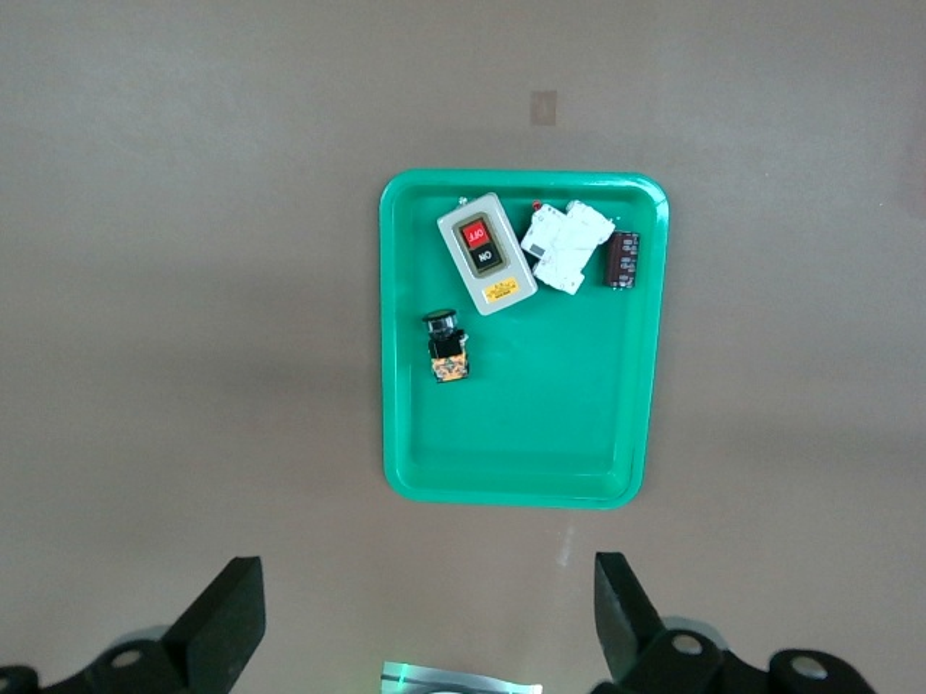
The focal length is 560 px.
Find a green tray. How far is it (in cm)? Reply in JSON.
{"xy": [520, 433], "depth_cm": 58.9}
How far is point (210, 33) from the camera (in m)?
0.511
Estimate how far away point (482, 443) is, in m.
0.595
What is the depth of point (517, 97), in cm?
50.9
